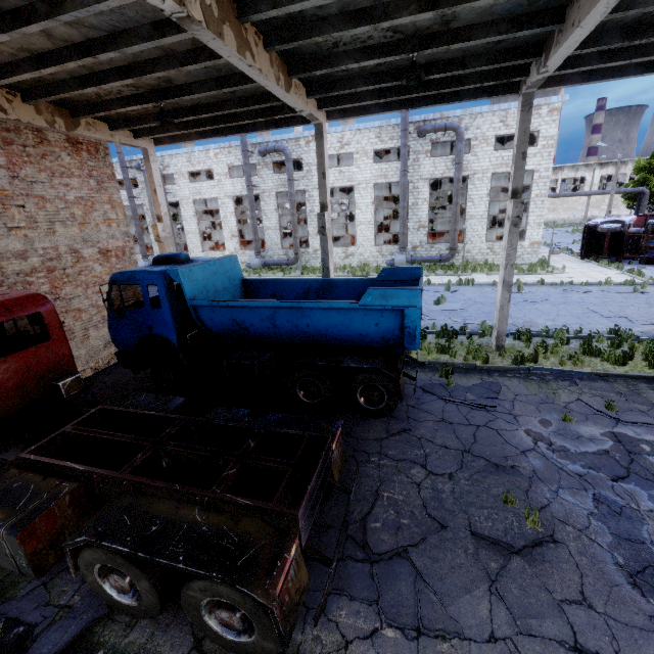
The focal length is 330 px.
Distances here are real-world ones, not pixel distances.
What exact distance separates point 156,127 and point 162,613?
1352 cm

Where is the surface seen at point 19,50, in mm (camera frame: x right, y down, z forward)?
(-6445, -5802, 6863)

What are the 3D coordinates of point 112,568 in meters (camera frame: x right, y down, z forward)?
(-2.83, 3.19, 4.32)

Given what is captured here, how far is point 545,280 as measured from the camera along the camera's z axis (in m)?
20.5

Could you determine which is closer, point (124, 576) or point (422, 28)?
point (124, 576)

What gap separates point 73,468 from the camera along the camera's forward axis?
4.66m

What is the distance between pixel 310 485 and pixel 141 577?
7.28 feet

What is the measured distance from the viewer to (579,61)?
26.2ft

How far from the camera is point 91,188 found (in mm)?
11234

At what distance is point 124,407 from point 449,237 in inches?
1159

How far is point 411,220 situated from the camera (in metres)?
27.6

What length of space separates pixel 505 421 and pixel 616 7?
831 cm

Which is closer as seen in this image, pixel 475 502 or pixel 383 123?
pixel 475 502

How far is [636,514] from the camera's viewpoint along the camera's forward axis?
17.2 feet

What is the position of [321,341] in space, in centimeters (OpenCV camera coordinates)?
(-15, 38, 845)

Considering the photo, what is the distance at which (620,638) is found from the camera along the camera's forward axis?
379 centimetres

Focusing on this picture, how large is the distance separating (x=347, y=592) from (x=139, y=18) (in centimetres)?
1014

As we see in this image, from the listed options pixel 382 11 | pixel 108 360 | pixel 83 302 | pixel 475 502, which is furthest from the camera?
pixel 108 360

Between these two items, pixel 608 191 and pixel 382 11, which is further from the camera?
pixel 608 191

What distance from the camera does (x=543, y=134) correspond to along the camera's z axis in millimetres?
23328

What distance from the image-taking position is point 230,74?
817 cm

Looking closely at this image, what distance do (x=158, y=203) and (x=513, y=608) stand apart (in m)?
15.4

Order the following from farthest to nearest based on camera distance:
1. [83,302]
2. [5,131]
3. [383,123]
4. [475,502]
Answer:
[383,123] → [83,302] → [5,131] → [475,502]
